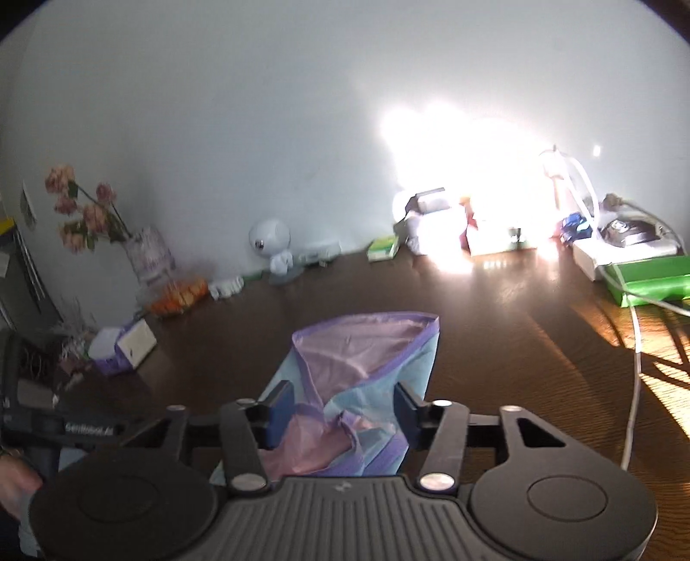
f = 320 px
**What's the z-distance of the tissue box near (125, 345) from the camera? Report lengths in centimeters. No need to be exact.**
52 cm

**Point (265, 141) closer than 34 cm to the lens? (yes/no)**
no

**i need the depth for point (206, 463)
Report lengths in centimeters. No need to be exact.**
26 cm

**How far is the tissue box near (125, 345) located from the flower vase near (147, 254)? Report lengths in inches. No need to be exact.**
16 in

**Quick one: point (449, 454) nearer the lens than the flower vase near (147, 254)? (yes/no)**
yes

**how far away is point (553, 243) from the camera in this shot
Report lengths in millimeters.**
384 mm

